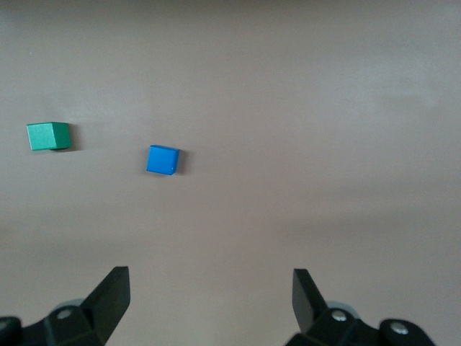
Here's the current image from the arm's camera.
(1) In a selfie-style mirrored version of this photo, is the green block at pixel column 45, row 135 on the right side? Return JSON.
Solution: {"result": "yes"}
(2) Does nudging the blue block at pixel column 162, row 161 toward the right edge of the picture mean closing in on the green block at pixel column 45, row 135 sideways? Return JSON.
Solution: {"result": "no"}
